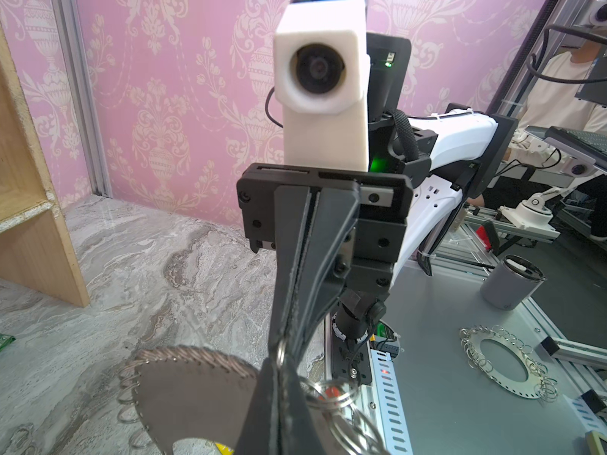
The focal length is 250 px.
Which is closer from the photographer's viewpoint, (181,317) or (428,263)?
(181,317)

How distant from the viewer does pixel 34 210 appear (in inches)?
12.21

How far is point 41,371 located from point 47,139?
1.699ft

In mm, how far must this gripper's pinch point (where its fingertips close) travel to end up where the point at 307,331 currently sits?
22

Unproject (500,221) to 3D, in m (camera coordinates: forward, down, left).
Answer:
(1.175, -0.024, -0.829)

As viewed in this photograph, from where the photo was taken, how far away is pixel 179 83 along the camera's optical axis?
0.614 meters

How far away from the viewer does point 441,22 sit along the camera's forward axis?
0.542m

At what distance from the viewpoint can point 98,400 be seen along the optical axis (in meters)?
0.342

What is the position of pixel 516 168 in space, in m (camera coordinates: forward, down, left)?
(0.653, -0.131, -0.497)

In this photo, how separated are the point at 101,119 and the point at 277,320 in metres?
0.856

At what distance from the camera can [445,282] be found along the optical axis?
0.755 metres

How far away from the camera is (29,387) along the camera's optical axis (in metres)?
0.330

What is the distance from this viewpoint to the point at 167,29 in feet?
1.833

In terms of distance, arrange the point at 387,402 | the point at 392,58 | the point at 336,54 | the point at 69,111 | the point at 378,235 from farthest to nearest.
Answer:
1. the point at 69,111
2. the point at 387,402
3. the point at 392,58
4. the point at 378,235
5. the point at 336,54

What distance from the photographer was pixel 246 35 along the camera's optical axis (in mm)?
562

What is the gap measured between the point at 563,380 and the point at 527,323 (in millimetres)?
136

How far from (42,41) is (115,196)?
40.5cm

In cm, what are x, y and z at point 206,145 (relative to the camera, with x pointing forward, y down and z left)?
(69.0, -21.6, 27.3)

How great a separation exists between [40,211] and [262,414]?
43.9 centimetres

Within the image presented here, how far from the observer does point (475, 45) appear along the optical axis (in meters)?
0.561

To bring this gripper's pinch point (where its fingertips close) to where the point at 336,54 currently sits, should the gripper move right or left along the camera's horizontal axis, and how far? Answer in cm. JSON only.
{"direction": "right", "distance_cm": 2.2}

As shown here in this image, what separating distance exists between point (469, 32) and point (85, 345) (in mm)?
902

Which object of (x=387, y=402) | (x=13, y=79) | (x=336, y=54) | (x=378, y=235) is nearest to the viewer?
(x=336, y=54)

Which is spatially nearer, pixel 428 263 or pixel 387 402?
pixel 387 402

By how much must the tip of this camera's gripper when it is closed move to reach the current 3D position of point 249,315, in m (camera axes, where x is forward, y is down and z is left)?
(0.420, 0.117, 0.103)

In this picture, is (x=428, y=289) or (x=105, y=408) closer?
(x=105, y=408)

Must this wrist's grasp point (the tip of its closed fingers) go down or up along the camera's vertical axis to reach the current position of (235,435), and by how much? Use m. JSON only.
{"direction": "down", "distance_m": 0.053}
